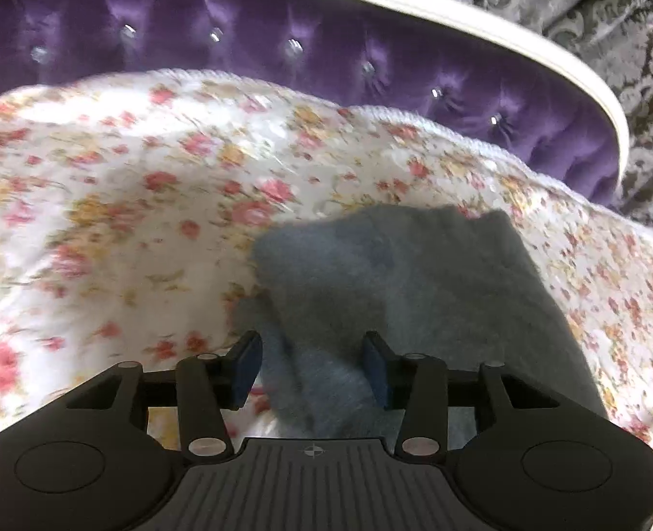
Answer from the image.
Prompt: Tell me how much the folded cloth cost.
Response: I can't tell the cloth's price from a photo.

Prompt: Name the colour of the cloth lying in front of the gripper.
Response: Dark grey

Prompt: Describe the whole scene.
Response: A black two-fingered gripper is held over a folded piece of fabric on a light, flower-patterned cover. Behind it is a curved, padded panel with shiny buttons and a pale rim, and patterned material shows in the top right corner.

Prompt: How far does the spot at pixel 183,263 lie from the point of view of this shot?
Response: 19.5 cm

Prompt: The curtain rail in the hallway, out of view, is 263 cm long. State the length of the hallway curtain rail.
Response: 263 cm

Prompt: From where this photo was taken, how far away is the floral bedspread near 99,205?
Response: 19.9 cm

